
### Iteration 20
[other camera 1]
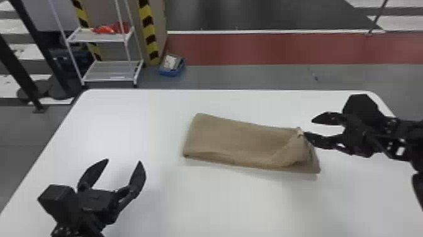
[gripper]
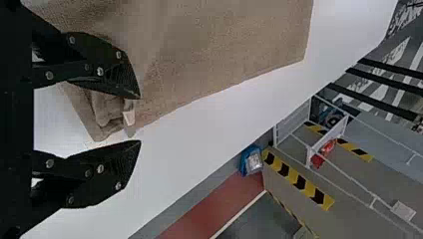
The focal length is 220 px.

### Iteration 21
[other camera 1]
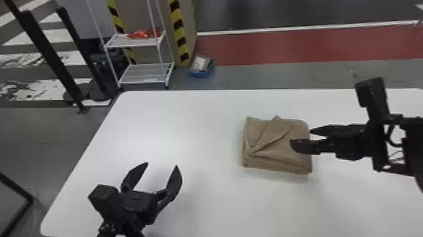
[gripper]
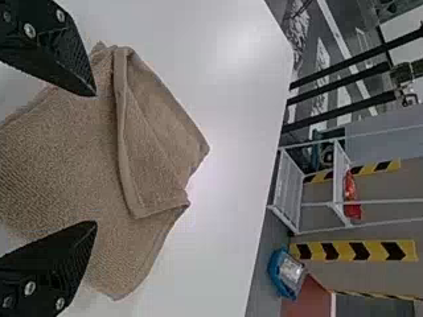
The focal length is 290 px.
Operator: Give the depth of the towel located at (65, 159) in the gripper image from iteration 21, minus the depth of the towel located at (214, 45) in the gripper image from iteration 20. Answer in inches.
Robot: -2.6 inches
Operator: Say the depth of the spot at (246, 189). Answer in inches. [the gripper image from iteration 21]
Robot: 19.1 inches
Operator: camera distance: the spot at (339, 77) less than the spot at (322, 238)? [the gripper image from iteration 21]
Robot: no
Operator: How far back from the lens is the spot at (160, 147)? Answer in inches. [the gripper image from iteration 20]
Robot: 14.5 inches
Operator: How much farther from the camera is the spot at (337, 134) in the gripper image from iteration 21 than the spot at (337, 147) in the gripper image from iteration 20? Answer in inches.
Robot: 16.4 inches
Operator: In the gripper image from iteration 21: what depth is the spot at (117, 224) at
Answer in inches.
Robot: 10.8 inches
